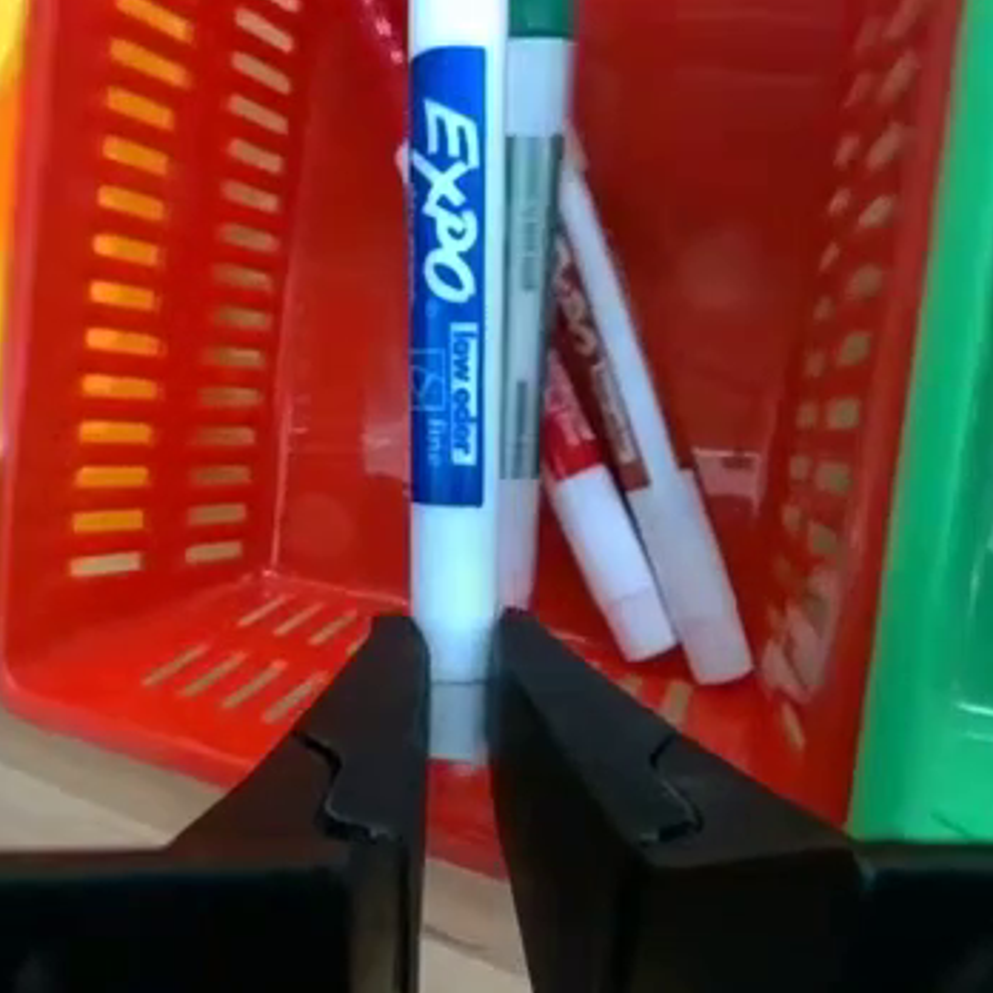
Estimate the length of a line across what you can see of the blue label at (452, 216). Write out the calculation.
Real span ≈ 4.8 cm
Opposite edges: (452, 47), (452, 503)
Apparent span = 503 - 47 = 456 px
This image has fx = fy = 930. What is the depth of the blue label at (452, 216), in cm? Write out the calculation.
Distance = focal length · real span / apparent span = 930 · 4.8 / 456 = 9.8 cm
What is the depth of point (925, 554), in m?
0.082
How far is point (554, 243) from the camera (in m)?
0.127
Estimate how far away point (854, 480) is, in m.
0.088
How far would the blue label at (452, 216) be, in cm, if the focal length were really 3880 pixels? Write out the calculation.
Distance = focal length · real span / apparent span = 3880 · 4.8 / 456 = 40.8 cm
